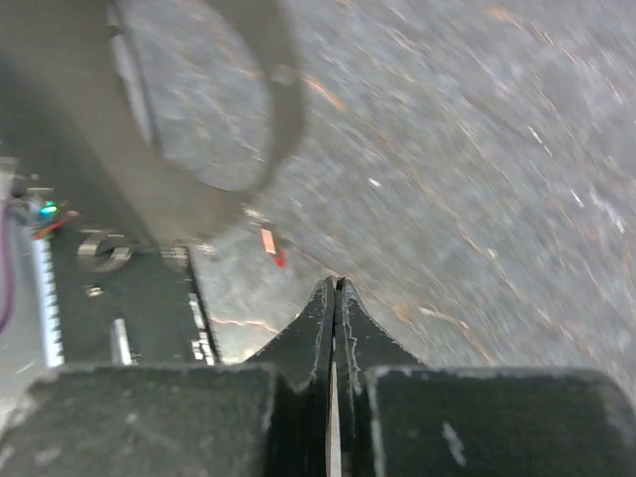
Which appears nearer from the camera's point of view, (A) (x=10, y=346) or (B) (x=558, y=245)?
(B) (x=558, y=245)

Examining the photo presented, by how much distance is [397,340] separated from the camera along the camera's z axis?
0.967 ft

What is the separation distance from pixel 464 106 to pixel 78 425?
369 millimetres

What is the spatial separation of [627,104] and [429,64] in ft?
0.525

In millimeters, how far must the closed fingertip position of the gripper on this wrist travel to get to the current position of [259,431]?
118

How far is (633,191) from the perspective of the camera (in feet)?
0.968

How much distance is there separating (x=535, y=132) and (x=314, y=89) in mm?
192

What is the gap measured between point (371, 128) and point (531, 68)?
14.3cm

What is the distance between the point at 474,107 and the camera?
34.8 centimetres

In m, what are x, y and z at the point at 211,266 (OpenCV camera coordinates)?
(-0.085, 0.023, 0.348)

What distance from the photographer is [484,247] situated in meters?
0.304

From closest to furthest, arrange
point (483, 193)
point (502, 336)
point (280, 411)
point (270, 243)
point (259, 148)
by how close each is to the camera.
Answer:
point (280, 411) < point (502, 336) < point (483, 193) < point (270, 243) < point (259, 148)

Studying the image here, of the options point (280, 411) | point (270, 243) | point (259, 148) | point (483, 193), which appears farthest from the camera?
point (259, 148)

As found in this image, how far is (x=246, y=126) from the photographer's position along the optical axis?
392mm

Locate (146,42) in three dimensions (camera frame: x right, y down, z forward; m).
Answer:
(-0.181, -0.208, 0.464)

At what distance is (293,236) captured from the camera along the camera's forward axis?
0.341m

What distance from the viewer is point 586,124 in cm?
32.1

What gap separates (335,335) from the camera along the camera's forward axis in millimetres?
96

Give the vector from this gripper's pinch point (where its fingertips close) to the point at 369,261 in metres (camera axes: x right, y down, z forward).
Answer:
(0.032, 0.000, 0.170)

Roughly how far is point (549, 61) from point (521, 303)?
0.693 ft

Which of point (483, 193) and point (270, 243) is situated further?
point (270, 243)

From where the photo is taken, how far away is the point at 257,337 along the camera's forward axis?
31.7 cm

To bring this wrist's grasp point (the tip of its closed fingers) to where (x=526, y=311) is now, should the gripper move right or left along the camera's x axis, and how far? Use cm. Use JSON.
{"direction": "right", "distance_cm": 13.5}

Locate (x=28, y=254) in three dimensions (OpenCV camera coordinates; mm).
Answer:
(-254, 14, 389)

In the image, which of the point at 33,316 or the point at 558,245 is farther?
the point at 33,316

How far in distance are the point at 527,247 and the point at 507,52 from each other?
7.09 inches

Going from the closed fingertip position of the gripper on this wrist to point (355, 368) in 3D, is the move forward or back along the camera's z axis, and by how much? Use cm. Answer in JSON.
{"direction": "back", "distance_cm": 7.7}
